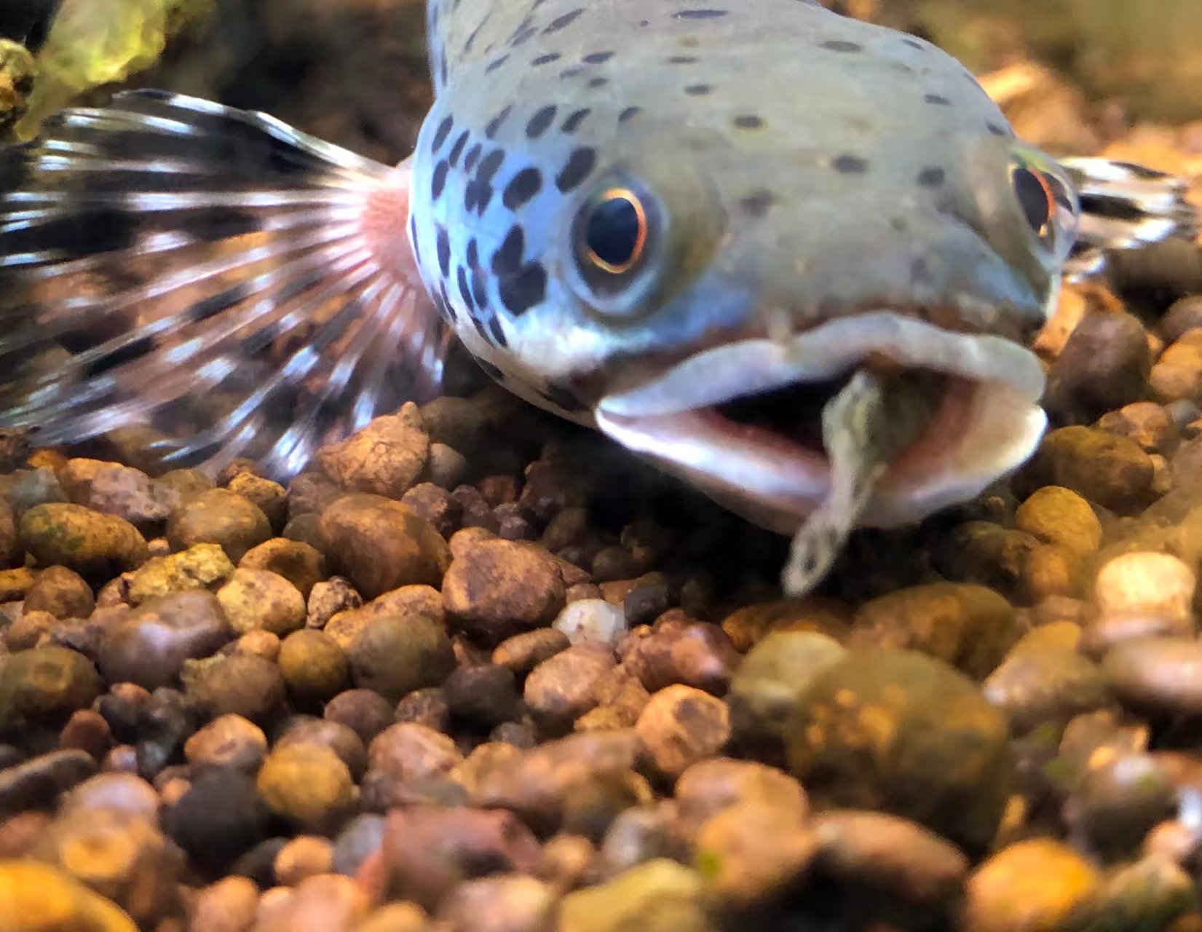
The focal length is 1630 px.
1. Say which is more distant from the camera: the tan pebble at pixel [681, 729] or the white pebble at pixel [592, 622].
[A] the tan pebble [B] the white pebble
B
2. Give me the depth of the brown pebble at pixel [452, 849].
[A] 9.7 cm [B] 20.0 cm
A
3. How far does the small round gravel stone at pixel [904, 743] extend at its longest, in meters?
0.014 m
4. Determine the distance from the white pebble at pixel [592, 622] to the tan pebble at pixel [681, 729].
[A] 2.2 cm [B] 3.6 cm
A
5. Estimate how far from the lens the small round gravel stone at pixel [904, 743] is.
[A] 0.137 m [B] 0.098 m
B
